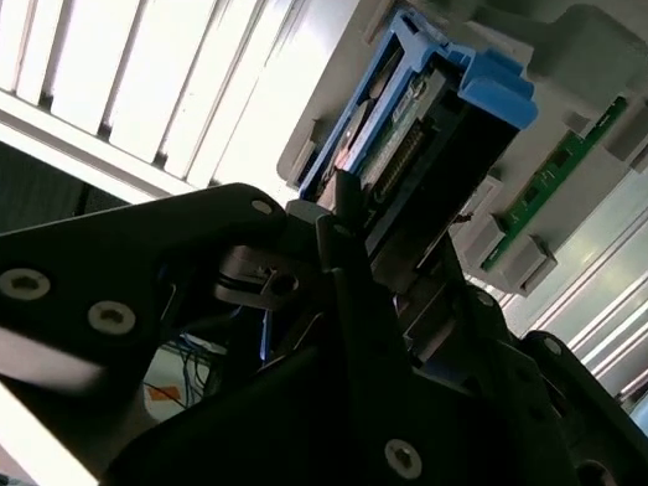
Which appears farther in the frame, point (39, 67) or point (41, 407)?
point (39, 67)

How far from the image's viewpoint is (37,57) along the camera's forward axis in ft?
1.045

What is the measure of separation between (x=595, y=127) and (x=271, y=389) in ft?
0.931

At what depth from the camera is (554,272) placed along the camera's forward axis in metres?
0.368

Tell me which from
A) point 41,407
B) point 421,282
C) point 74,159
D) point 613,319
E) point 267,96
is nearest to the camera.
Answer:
point 41,407

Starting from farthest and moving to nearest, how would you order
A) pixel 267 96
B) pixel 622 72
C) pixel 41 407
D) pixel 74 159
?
pixel 74 159
pixel 267 96
pixel 622 72
pixel 41 407

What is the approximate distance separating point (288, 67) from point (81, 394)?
0.275m

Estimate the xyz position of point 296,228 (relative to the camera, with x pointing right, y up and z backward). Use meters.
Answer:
(-0.006, 0.003, -0.119)

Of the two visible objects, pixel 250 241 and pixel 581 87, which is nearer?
pixel 250 241

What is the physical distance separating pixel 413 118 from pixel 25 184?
1412 mm

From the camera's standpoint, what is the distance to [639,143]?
28.6 centimetres

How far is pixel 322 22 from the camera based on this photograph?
29.5 cm

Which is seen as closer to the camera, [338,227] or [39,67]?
[338,227]

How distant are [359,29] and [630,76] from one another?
0.166m

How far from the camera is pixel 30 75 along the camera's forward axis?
0.324 metres

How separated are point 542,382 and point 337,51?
25.3cm

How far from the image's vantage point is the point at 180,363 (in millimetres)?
1380

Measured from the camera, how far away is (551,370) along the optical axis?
11.1 centimetres

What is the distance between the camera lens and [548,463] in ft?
0.241

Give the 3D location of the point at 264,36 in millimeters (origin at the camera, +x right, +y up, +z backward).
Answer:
(-36, 125, -302)

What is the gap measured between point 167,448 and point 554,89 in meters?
0.166

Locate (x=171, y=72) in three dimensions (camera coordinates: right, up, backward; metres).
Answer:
(-0.096, 0.108, -0.317)

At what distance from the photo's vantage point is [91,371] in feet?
0.214
